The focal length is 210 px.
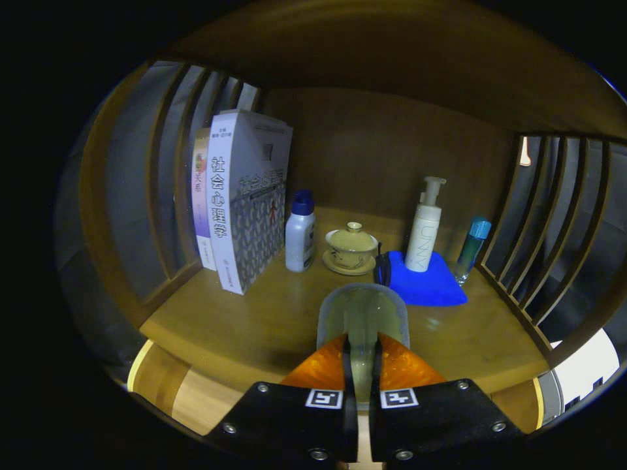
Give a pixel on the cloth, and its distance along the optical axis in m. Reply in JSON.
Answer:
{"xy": [428, 288], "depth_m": 0.264}

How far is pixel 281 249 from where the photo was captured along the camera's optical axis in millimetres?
388

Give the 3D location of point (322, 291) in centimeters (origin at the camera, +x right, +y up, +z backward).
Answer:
(1.1, -8.9, -28.6)

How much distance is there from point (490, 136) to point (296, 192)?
38.1cm

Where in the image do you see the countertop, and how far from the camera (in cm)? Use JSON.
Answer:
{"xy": [251, 320], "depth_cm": 22.7}

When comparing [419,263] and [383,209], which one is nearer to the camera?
[419,263]

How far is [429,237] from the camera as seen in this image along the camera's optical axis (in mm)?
294

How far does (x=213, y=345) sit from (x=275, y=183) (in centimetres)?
26.0

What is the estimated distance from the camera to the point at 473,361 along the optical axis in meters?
0.147

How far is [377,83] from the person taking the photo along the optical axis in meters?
0.254

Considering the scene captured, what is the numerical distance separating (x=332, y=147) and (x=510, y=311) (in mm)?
450

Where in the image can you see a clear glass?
(363, 313)

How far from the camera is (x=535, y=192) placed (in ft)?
0.645

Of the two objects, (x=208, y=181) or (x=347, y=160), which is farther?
(x=347, y=160)

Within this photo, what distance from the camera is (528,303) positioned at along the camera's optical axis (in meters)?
0.183

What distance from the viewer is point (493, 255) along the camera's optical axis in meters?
0.333

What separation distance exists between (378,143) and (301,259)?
25.9cm

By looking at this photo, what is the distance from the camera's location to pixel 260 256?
1.027 ft

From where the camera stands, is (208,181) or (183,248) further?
(183,248)

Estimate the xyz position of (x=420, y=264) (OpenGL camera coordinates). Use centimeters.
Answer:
(17.1, -5.5, -30.9)
